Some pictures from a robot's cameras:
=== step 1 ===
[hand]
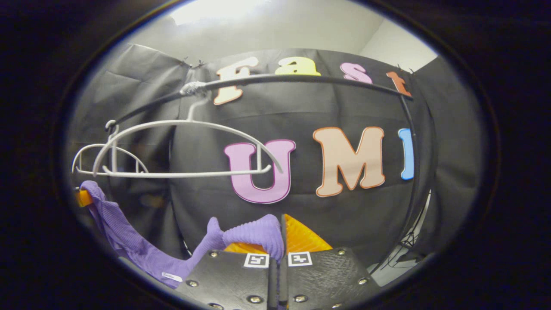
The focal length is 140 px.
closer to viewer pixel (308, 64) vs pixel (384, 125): Pixel (384, 125).
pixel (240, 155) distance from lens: 47.9 cm.
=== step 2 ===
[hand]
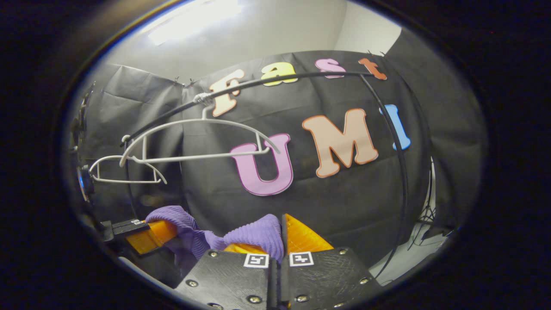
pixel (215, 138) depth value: 66.3 cm.
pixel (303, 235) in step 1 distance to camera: 9.5 cm.
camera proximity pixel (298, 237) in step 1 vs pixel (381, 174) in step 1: Pixel (298, 237) in step 1.
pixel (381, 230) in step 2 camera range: 48.4 cm.
